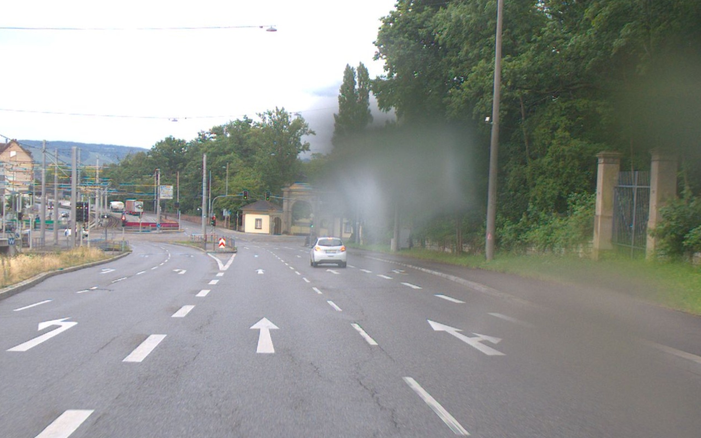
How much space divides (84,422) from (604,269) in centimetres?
2225

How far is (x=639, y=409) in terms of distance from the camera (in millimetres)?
8433

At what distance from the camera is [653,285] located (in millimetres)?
21563

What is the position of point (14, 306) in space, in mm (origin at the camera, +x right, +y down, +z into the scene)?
(-7595, 1876, 19598)

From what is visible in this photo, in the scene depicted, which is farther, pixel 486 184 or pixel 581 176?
pixel 486 184

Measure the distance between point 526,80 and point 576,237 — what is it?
11019mm

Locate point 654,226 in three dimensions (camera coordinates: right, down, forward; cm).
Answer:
(952, 23, 2840)

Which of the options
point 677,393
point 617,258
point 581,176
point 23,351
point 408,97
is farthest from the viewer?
point 408,97

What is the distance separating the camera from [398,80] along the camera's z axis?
58.2 meters

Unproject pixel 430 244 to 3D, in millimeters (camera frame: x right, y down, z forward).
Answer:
(5753, 1770, 64200)

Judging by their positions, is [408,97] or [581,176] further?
[408,97]

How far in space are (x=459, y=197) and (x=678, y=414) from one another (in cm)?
4326

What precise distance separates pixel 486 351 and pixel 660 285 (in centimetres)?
1038

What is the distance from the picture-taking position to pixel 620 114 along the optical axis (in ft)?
147

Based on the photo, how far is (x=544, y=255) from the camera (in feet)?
126

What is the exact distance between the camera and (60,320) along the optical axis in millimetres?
16333

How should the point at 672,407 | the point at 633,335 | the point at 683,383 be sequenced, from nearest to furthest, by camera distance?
1. the point at 672,407
2. the point at 683,383
3. the point at 633,335

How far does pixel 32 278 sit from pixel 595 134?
93.6 feet

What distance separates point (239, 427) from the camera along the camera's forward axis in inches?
286

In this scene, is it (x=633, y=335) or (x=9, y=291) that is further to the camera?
(x=9, y=291)

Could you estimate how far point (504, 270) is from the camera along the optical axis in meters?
35.8

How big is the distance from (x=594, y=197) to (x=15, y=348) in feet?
95.5

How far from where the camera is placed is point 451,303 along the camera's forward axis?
2182 centimetres
